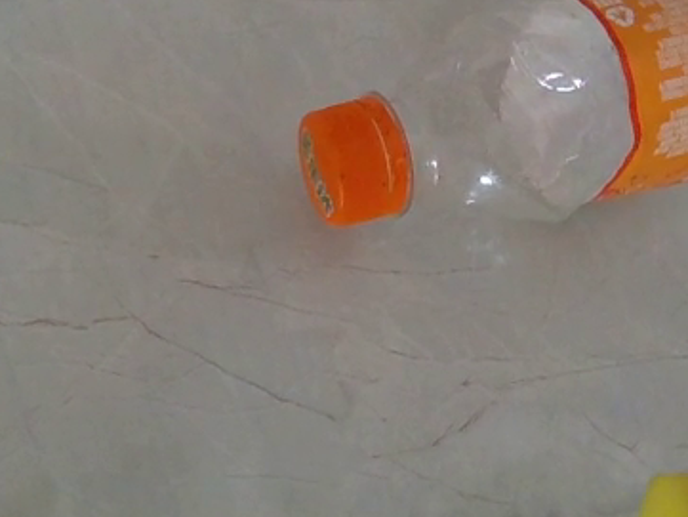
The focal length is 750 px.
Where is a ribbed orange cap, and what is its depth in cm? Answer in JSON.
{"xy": [355, 157], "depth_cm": 17.8}
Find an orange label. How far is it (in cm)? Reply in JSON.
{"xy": [685, 82], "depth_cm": 17.8}
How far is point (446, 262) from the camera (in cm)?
21.6
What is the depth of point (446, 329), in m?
0.209
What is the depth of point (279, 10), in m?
0.235
